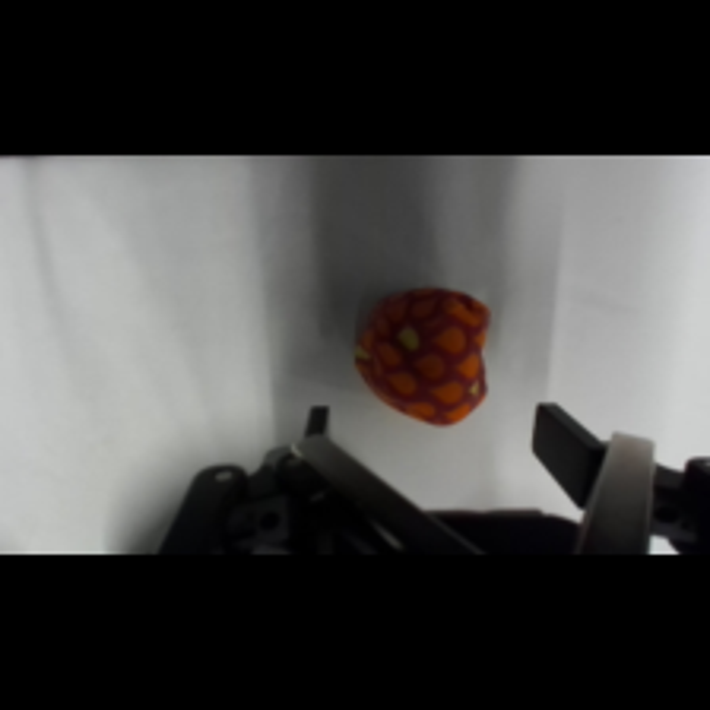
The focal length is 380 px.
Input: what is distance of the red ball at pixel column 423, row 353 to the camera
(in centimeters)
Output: I'd estimate 16 cm.
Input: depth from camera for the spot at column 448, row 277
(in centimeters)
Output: Around 20 cm.
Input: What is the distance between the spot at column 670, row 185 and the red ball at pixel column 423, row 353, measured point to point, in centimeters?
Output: They're about 17 cm apart.
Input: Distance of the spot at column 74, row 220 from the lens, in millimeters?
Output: Roughly 189 mm.
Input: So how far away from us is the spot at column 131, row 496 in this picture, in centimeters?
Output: It's 22 cm away.
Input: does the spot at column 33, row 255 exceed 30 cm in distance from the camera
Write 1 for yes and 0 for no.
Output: 0
